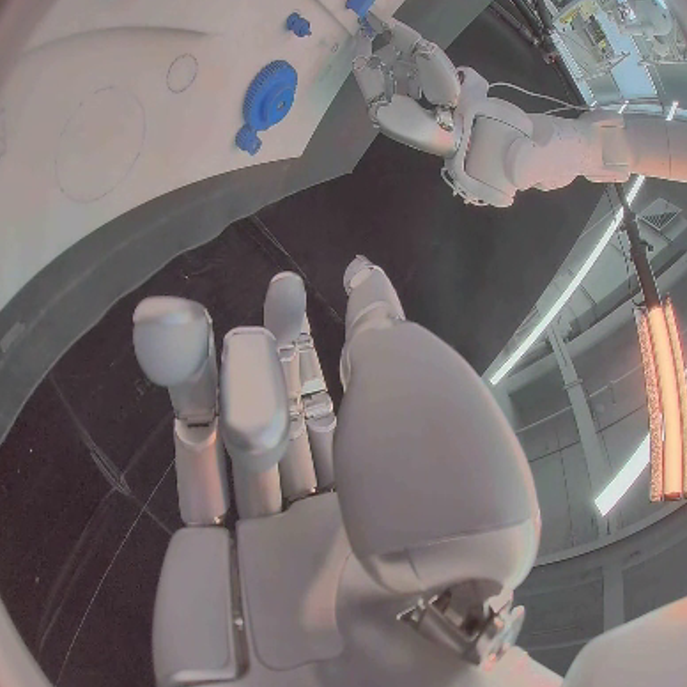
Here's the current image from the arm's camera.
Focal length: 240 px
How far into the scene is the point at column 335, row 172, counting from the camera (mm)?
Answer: 582 mm
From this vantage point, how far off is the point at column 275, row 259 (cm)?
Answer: 93.2 cm
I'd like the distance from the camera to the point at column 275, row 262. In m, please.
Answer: 0.933 m
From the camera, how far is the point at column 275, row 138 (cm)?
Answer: 25.9 cm
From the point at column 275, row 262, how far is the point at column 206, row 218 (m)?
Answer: 0.696 m
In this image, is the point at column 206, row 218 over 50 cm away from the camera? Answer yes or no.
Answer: no
